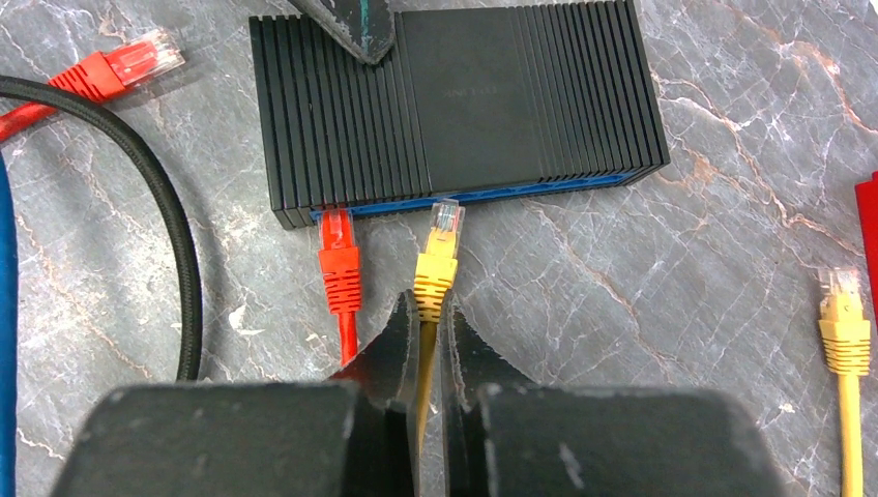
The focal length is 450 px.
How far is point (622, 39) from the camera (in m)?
0.161
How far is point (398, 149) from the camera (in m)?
0.144
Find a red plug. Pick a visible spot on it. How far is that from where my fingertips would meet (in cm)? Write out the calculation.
Where the fingertips would meet: pixel (433, 301), depth ~ 14.9 cm
Red plug: pixel (340, 254), depth ~ 14.9 cm
Forward = object depth - fingertip depth = 14.9 - 14.9 = 0.0 cm
Right of the fingertips ~ -3.1 cm
Down from the fingertips ~ -1.6 cm
Distance = sqrt(forward**2 + right**2 + down**2) = sqrt(0.0**2 + (-3.1)**2 + (-1.6)**2) = 3.5 cm
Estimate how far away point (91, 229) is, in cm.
15.2
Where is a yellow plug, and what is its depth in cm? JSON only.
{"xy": [846, 330], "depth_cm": 18.1}
